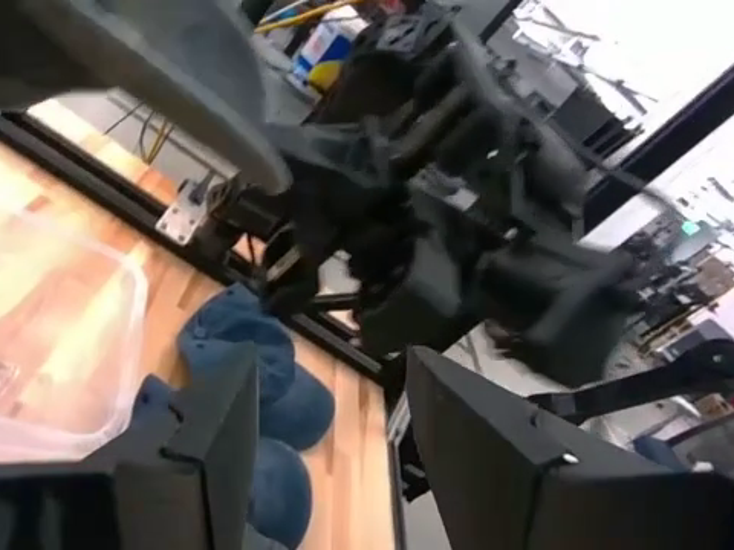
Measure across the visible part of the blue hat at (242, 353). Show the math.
Real size ~ 22.0 cm
Opposite edges: (198, 310), (323, 434)
Size in the image = sqrt((323 - 198)**2 + (434 - 310)**2) = 176 px
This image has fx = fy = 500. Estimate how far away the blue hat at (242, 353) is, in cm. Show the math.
Distance = focal length * real size / size in the image = 500 * 22.0 / 176 = 62.5 cm
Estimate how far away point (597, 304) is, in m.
0.24
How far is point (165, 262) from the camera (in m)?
0.69
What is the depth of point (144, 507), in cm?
4.3
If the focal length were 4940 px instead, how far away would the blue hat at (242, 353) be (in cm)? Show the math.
Distance = focal length * real size / size in the image = 4940 * 22.0 / 176 = 617.5 cm
